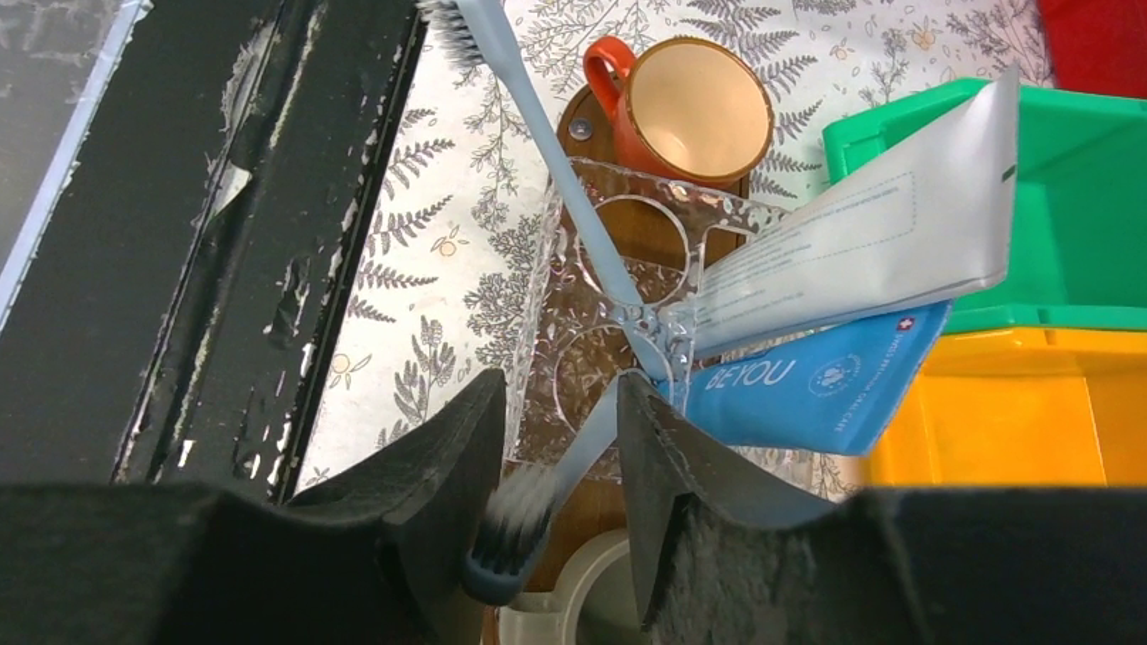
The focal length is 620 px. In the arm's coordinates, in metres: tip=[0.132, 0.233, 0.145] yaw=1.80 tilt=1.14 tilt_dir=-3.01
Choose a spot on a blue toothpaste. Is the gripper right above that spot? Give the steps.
Blue toothpaste: pixel (810, 395)
Spot straight below the gripper: (537, 402)
Offset right in the picture ≈ 0.062 m
Offset up in the picture ≈ -0.002 m
Picture right, in the arm's axes = (cos(yaw), sin(yaw)) = (cos(1.80), sin(1.80)) = (-0.227, 0.974)
Picture up, in the arm's axes = (-sin(yaw), cos(yaw)) = (-0.974, -0.227)
Move = offset right × picture right + offset up × picture up = 0.062 × (-0.227, 0.974) + (-0.002) × (-0.974, -0.227) = (-0.012, 0.061) m
Goal = tip + move = (0.132, 0.233) + (-0.012, 0.061) = (0.120, 0.294) m
Length of the move = √((-0.012)² + 0.061²) = 0.062 m
Lined up (within 0.02 m)? 0.062 ≥ 0.02, so no
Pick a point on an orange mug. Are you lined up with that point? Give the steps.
Orange mug: pixel (688, 111)
Spot straight below the gripper: (537, 402)
Offset right in the picture ≈ 0.068 m
Offset up in the picture ≈ 0.125 m
Picture right, in the arm's axes = (cos(yaw), sin(yaw)) = (cos(1.80), sin(1.80)) = (-0.227, 0.974)
Picture up, in the arm's axes = (-sin(yaw), cos(yaw)) = (-0.974, -0.227)
Move = offset right × picture right + offset up × picture up = 0.068 × (-0.227, 0.974) + 0.125 × (-0.974, -0.227) = (-0.137, 0.038) m
Goal = tip + move = (0.132, 0.233) + (-0.137, 0.038) = (-0.005, 0.271) m
Length of the move = √((-0.137)² + 0.038²) = 0.142 m
Lined up (within 0.02 m)? 0.142 ≥ 0.02, so no
